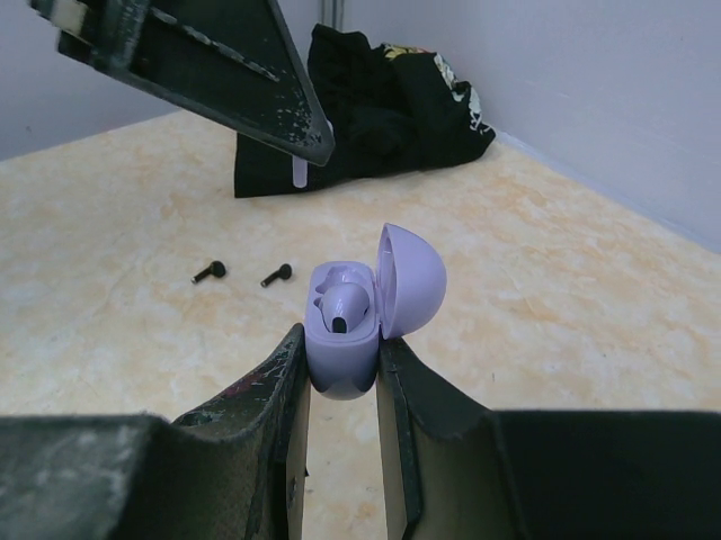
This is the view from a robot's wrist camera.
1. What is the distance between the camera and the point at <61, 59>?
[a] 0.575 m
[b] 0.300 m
[a] 0.575 m
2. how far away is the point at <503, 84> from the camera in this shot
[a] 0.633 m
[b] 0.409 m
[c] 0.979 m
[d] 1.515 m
[a] 0.633 m
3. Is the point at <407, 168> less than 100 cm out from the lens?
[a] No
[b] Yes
[b] Yes
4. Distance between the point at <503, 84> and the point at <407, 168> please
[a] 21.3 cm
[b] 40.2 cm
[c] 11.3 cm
[a] 21.3 cm
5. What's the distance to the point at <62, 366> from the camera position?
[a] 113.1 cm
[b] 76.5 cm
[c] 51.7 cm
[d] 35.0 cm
[d] 35.0 cm
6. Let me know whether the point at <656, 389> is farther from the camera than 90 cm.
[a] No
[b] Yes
[a] No
